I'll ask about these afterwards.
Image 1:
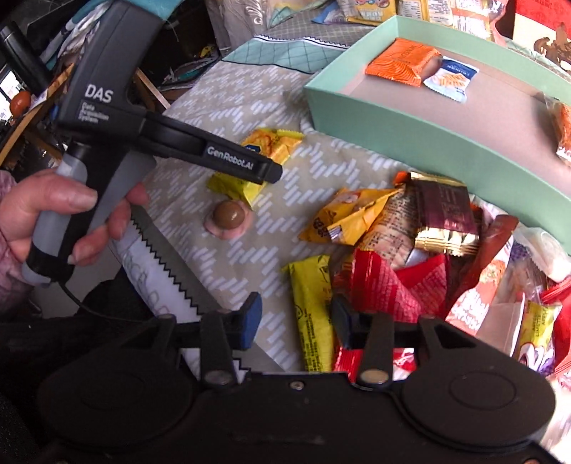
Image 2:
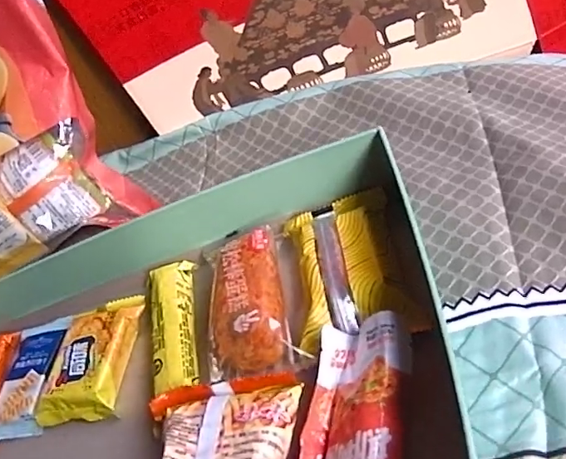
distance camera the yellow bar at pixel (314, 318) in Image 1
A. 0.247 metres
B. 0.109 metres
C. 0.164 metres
C. 0.164 metres

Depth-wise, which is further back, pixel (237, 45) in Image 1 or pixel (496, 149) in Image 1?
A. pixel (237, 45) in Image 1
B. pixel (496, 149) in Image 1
A. pixel (237, 45) in Image 1

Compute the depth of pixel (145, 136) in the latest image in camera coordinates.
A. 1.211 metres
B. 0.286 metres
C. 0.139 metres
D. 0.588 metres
D. 0.588 metres

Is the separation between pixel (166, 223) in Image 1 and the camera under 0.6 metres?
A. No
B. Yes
B. Yes

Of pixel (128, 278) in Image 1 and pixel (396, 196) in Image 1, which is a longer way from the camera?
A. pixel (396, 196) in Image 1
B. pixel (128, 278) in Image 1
B. pixel (128, 278) in Image 1

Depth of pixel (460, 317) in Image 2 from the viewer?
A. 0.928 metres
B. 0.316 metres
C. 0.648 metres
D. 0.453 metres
B. 0.316 metres

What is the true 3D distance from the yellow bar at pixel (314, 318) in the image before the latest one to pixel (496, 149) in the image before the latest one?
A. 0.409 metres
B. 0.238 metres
B. 0.238 metres

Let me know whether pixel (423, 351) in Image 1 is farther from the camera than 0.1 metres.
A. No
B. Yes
A. No

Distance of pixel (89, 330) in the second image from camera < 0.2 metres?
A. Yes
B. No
B. No

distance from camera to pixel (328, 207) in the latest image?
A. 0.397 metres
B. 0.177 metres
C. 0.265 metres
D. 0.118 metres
A. 0.397 metres

